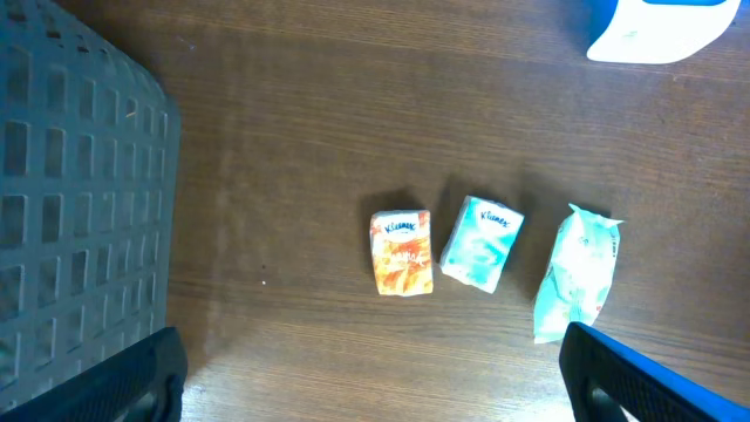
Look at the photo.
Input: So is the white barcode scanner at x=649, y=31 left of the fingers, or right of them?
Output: right
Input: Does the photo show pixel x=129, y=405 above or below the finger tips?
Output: below
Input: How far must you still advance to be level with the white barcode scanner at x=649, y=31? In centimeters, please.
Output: 26.6
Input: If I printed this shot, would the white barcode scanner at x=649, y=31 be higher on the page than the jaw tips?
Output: yes
